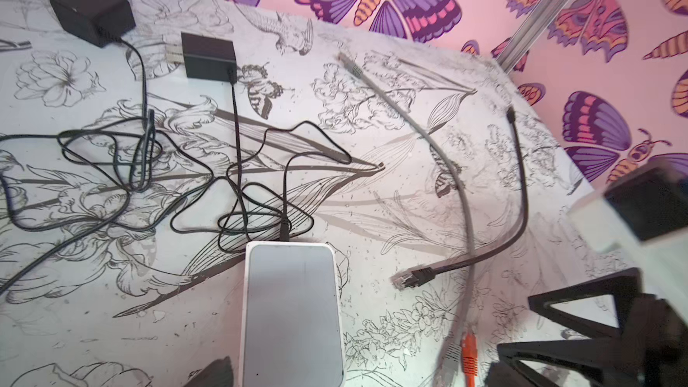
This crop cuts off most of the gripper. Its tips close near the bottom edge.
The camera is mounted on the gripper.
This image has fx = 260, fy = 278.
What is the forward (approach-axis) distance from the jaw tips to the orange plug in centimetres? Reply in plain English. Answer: 10.0cm in the pointing direction.
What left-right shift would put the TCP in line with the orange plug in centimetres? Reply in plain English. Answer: 10.3cm right to line up with the orange plug.
